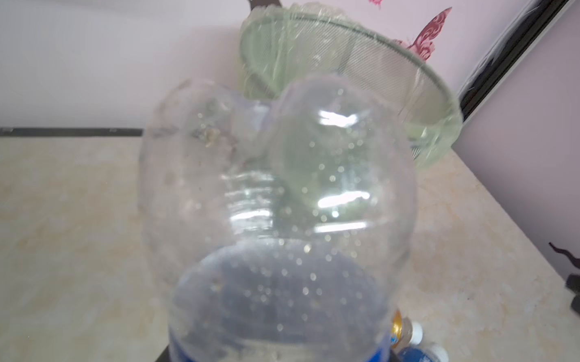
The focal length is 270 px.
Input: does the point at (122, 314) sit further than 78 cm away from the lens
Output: No
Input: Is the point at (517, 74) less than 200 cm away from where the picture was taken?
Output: Yes
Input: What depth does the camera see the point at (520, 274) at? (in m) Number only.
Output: 0.585
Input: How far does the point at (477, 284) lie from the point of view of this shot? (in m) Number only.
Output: 0.539
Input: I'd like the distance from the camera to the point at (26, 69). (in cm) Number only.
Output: 42.9
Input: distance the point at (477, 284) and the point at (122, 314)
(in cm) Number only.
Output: 60.5
